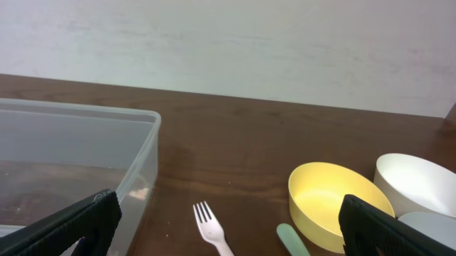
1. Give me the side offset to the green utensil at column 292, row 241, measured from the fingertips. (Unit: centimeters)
right by 7.7 cm
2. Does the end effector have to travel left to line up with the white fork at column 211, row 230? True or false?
true
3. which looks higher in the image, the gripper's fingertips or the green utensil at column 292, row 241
the gripper's fingertips
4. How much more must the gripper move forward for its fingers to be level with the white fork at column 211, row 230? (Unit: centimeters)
around 12.5 cm
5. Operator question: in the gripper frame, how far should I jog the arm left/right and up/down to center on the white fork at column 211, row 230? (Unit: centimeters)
left by 1.8 cm, down by 15.4 cm
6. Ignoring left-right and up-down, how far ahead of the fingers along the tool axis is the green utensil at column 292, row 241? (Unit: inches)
around 4.6 in
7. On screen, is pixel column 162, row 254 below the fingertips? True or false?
true
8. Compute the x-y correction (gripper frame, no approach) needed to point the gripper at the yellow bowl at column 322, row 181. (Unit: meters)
right by 0.138 m, down by 0.139 m
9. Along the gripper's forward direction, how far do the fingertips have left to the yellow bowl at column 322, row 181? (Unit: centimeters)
around 19.9 cm
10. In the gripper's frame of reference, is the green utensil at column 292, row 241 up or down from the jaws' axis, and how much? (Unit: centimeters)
down by 16.1 cm
